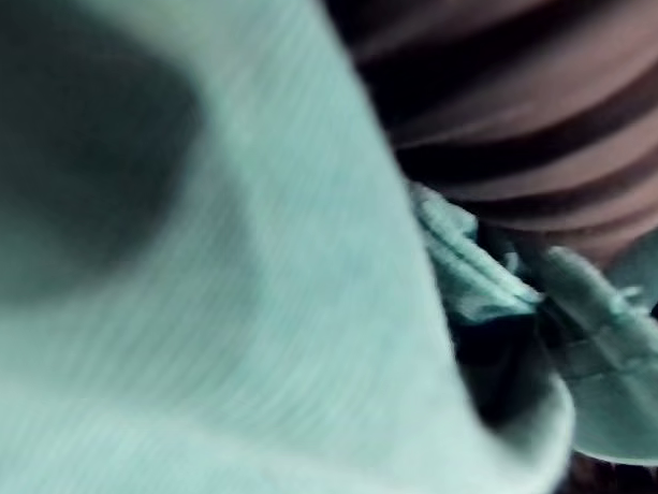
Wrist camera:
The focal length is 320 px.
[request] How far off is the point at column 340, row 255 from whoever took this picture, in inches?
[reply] Estimated at 2.0 in.
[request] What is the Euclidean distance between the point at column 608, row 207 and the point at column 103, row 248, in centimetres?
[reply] Approximately 11.1 cm.
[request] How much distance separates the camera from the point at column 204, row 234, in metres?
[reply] About 0.045 m.
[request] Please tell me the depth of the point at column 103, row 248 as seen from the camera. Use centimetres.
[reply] Depth: 4.1 cm.
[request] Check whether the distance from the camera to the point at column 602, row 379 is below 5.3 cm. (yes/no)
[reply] no
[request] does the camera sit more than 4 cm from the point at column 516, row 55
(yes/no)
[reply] yes
